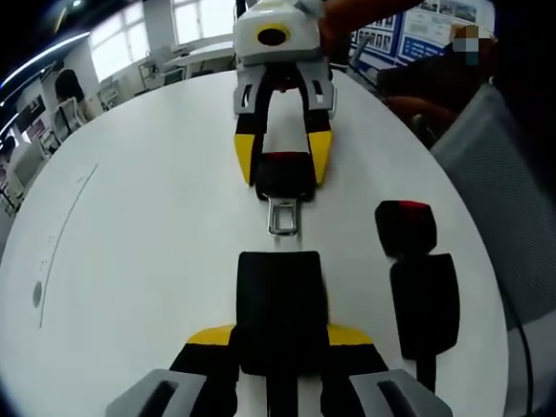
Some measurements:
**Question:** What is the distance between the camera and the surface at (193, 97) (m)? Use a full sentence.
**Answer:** From the lens, the surface at (193, 97) is about 0.380 m away.

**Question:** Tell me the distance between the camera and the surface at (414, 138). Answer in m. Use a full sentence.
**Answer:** Relative to the camera, the surface at (414, 138) sits at a depth of 0.267 m.

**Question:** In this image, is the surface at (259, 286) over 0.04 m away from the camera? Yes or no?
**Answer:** Yes.

